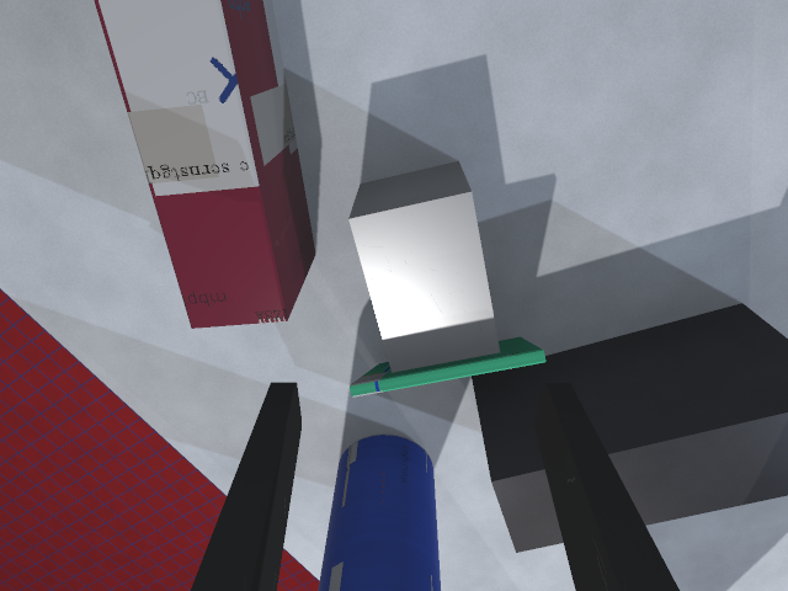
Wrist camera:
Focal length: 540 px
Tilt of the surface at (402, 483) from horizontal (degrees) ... 90
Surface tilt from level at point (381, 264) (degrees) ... 0
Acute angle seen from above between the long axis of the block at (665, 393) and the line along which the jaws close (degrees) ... 19
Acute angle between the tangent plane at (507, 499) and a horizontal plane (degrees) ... 0
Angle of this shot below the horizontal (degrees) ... 65
